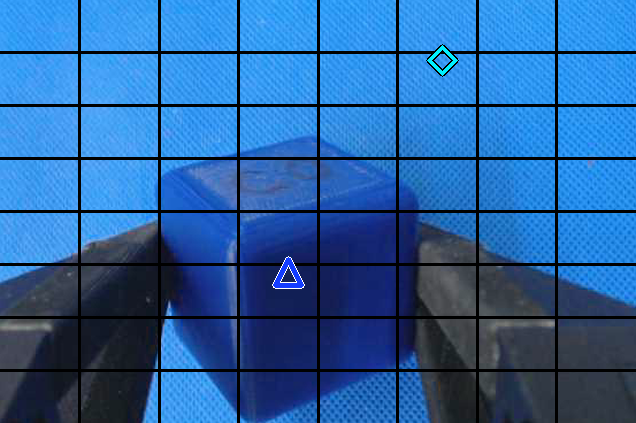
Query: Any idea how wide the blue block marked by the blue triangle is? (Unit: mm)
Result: 49 millimetres
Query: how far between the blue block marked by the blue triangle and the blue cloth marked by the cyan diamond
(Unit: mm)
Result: 101 millimetres
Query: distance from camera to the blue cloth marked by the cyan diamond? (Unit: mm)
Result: 197 millimetres
